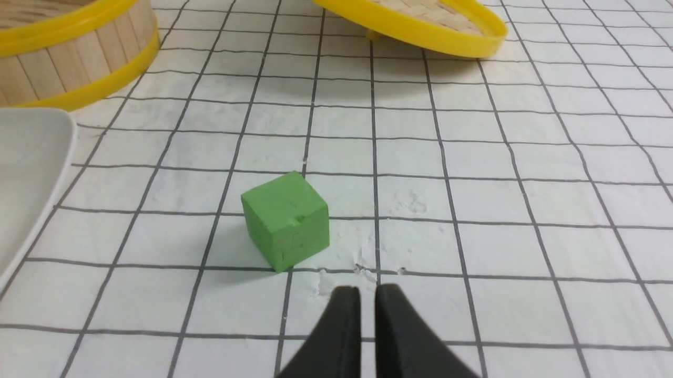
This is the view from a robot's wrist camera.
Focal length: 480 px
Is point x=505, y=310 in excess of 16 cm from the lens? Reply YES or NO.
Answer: YES.
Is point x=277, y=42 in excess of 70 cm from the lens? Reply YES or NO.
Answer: NO.
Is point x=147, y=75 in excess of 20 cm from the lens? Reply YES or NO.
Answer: YES.
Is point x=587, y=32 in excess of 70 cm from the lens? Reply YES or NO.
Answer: NO.
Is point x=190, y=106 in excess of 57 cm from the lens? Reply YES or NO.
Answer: NO.
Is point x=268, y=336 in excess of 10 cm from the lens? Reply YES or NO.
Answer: YES.
